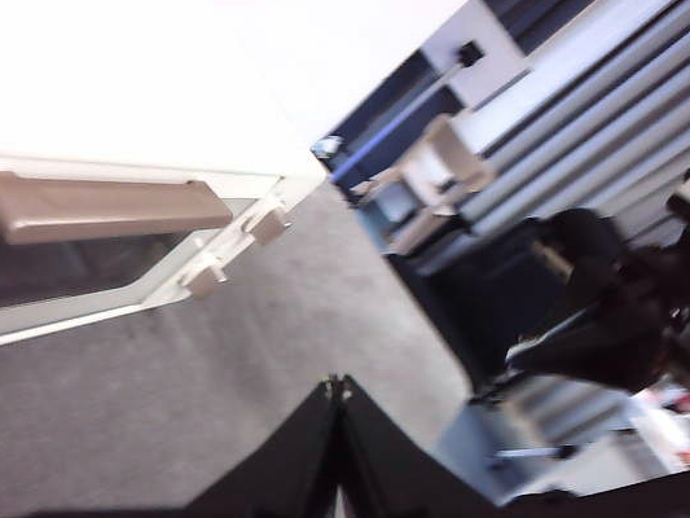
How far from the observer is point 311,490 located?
0.282ft

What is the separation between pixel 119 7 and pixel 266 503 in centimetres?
34.3

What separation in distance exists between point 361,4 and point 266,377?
977mm

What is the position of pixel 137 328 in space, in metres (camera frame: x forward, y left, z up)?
(0.491, 0.174, -0.058)

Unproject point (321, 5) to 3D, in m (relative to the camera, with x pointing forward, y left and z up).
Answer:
(1.203, 0.047, 0.509)

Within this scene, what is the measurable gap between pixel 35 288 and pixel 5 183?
0.430 feet

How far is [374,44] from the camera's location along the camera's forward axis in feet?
4.816

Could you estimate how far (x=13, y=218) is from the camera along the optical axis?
20.1 centimetres

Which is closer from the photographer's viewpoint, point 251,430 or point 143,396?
point 143,396

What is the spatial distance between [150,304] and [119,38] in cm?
22.1

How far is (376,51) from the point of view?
1.500 m

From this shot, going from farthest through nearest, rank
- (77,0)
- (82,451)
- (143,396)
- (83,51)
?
1. (143,396)
2. (82,451)
3. (77,0)
4. (83,51)

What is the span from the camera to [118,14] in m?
0.337

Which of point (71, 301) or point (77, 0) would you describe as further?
point (71, 301)

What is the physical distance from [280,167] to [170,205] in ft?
0.385

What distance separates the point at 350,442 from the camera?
10.0 centimetres

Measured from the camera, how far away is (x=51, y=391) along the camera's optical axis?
0.393 meters

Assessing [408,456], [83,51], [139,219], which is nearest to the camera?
[408,456]

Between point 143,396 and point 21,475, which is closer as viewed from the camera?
point 21,475

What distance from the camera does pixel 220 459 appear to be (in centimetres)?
47.0

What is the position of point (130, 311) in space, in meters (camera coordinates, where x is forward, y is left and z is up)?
(0.454, 0.167, -0.041)

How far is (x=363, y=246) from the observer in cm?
102.5

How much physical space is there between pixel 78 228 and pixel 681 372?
340 millimetres
